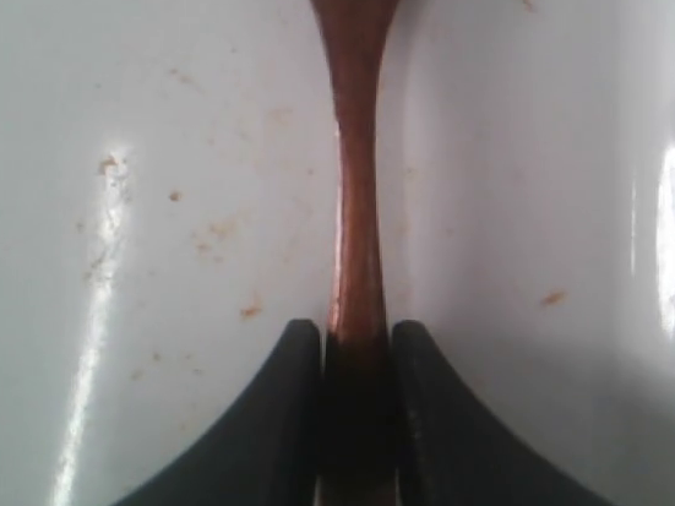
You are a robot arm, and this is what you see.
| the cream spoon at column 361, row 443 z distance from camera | not found |
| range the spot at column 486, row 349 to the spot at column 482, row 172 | 3.8 centimeters |
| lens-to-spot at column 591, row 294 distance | 12.8 centimeters |
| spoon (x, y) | column 353, row 150 |
